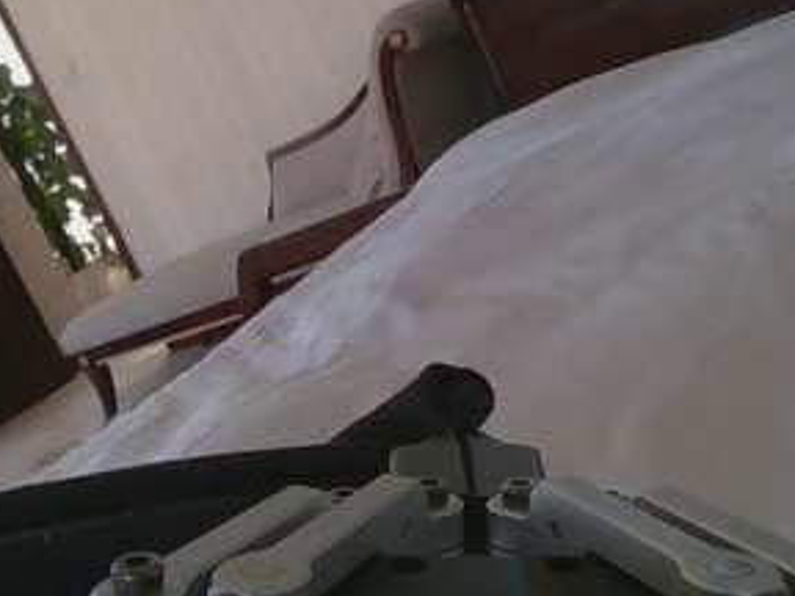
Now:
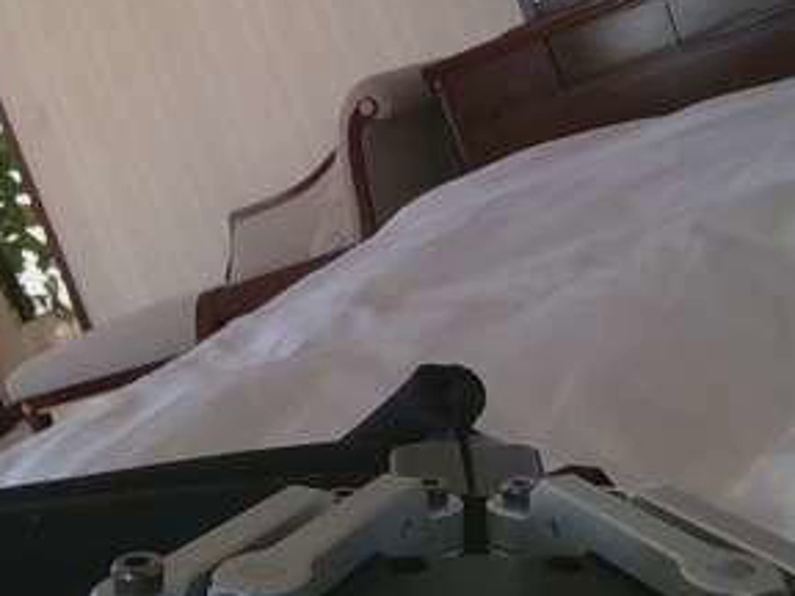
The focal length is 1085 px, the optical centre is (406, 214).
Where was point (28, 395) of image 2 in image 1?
[85, 348]
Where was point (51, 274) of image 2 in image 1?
[96, 221]
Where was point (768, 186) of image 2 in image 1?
out of view
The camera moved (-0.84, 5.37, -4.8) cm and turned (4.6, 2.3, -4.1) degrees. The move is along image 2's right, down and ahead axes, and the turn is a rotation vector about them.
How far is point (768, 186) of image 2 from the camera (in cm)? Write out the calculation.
In image 1: out of view, so can't triangulate
Depth ~ 73.1 cm
